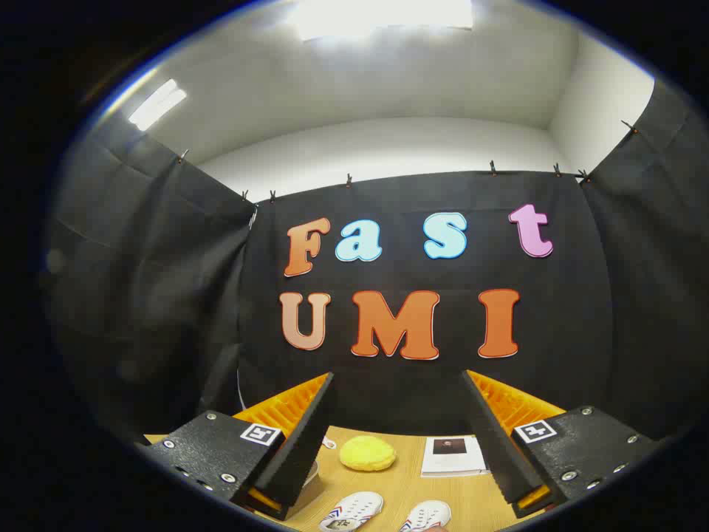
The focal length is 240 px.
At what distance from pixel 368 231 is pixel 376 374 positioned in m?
0.763

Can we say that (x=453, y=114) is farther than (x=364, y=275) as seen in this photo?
Yes

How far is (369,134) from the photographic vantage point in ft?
7.458

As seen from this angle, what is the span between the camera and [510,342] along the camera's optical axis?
745 millimetres

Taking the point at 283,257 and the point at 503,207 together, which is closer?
the point at 503,207

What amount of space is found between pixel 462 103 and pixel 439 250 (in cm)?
225.4

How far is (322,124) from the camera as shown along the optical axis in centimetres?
249.1

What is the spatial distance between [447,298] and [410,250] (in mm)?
303

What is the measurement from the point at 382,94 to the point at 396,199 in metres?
1.867

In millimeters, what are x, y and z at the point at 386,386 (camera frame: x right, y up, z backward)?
(111, -562, -874)

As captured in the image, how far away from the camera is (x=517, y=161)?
1677mm

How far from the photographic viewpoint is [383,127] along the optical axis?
227.5 centimetres

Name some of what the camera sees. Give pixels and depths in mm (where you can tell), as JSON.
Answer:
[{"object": "light wooden table", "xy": [401, 484]}, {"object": "bright light panel", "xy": [383, 16]}, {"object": "cloth we find white walls", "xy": [394, 147], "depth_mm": 2095}]

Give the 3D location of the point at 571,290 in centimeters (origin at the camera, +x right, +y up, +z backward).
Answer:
(88.5, -10.7, -70.2)

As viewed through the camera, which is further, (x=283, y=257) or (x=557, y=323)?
(x=283, y=257)

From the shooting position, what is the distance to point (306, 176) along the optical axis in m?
2.247

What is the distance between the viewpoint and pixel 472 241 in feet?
3.175

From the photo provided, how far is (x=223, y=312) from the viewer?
1218 millimetres
